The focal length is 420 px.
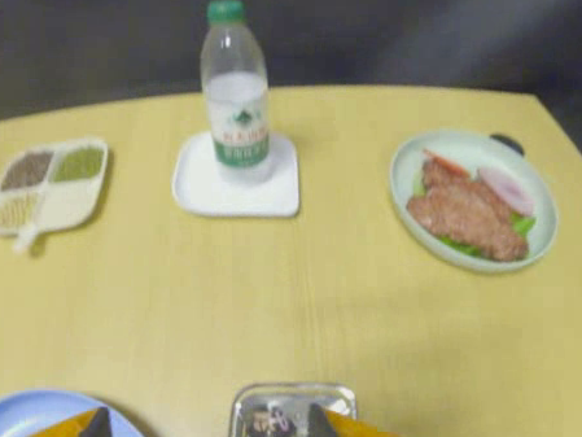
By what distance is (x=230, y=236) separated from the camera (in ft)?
1.42

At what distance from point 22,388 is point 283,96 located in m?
0.54

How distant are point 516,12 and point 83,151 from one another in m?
0.68

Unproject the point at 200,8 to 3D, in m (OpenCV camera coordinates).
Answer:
(-0.115, -0.349, 0.532)

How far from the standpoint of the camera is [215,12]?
1.052ft

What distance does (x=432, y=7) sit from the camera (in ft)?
1.75

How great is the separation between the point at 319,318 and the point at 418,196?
0.18 meters

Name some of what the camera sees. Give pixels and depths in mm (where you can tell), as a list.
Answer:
- shiny metal cutlery holder [289,400]
- white coaster [236,196]: 460 mm
- water bottle [232,92]
- yellow table [186,314]: 370 mm

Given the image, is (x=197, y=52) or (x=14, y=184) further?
(x=197, y=52)

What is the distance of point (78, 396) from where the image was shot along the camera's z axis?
0.919 feet

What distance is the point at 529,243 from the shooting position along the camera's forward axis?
410mm

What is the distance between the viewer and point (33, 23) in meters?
0.50

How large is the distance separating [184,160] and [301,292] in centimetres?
23.6

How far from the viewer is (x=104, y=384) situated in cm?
31.6

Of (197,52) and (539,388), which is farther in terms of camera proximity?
(197,52)

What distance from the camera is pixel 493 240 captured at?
394mm

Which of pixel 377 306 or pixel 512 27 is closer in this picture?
pixel 377 306

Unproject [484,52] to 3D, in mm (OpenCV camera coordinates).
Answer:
(320, -307, 586)
